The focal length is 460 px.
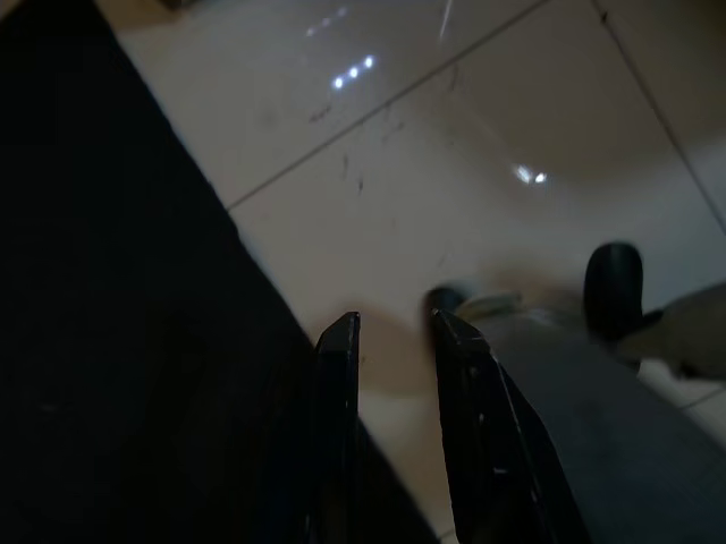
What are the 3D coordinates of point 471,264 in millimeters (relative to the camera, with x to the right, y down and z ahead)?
(144, -9, 630)

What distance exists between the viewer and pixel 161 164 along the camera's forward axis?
2.121ft

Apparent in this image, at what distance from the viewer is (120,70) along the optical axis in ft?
2.13

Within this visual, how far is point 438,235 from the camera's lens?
2.067 feet

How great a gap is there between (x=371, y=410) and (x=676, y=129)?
554mm

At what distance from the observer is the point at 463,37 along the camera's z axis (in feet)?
2.02

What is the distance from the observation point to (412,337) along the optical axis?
0.64m

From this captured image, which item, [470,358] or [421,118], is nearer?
[470,358]

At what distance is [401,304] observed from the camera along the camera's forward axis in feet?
2.09

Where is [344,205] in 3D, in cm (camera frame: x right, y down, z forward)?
(-2.9, -8.9, 63.6)

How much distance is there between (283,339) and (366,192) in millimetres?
233

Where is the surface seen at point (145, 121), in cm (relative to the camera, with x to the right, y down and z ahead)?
(-30.7, -20.9, 64.6)

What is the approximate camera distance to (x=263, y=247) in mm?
643

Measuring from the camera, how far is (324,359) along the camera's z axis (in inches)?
3.44

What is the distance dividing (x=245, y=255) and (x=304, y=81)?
0.26 m

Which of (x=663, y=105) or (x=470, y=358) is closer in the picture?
(x=470, y=358)

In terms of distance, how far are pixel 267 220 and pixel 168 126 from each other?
0.19 metres

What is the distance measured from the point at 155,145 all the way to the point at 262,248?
0.686ft

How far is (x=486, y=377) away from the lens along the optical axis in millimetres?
82

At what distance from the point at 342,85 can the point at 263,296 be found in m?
0.31
